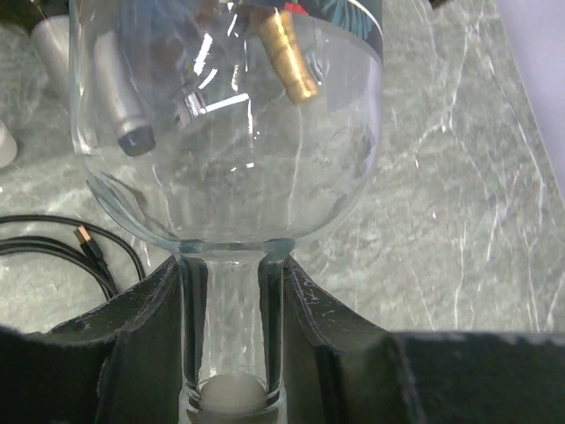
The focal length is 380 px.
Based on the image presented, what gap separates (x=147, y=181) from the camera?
0.302 ft

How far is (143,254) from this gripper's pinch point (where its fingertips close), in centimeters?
20.7

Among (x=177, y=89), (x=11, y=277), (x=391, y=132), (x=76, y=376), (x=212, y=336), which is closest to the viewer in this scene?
(x=76, y=376)

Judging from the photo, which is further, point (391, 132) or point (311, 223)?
point (391, 132)

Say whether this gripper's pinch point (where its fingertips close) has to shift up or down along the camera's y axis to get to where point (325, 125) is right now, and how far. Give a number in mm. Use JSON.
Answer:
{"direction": "up", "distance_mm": 40}

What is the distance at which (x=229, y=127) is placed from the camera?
88 millimetres

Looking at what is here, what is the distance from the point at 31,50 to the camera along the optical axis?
0.32 metres

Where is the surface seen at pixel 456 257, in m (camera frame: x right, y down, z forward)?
(0.213, 0.056, 0.482)

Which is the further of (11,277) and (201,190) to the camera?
(11,277)

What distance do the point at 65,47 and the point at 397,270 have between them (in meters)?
0.38

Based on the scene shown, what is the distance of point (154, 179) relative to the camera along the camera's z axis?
92 mm

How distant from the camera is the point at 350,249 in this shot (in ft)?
1.37

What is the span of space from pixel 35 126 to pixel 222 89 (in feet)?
0.98

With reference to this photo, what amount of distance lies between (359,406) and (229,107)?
0.07m

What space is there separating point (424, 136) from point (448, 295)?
7.82 inches

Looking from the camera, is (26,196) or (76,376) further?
(26,196)

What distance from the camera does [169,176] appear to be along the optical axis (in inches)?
3.60

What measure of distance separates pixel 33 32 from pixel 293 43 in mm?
162

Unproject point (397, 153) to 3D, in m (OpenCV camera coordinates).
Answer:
(0.139, -0.071, 0.474)

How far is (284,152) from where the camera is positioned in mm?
93

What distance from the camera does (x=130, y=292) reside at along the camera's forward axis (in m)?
0.10

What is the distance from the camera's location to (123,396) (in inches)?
2.35

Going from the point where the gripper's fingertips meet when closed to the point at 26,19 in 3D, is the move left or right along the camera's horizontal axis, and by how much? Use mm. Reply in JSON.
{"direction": "left", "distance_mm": 108}

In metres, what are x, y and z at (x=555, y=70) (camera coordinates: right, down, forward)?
(0.423, -0.220, 0.622)

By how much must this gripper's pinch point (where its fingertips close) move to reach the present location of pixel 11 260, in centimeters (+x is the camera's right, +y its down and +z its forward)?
(-19.6, 1.9, 13.3)

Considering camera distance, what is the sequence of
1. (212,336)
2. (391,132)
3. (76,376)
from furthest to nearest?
(391,132) > (212,336) > (76,376)

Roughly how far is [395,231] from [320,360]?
414 millimetres
